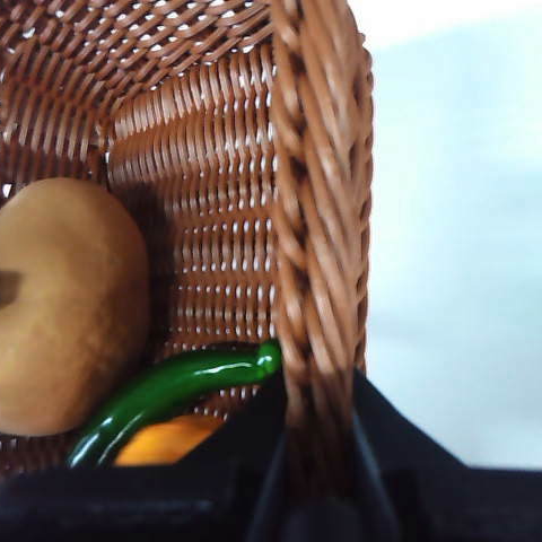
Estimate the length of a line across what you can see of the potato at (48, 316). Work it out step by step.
True span ≈ 9.5 cm
Opposite edges: (45, 434), (53, 178)
Span in the image = √((53 − 45)² + (434 − 178)²) = 256 px
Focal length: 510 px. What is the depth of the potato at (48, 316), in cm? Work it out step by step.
Depth = focal length × true span / span in the image = 510 × 9.5 / 256 = 18.9 cm
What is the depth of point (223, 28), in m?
0.196
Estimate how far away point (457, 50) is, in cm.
28.8
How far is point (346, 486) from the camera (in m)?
0.094
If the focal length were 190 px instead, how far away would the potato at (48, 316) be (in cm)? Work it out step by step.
Depth = focal length × true span / span in the image = 190 × 9.5 / 256 = 7.1 cm
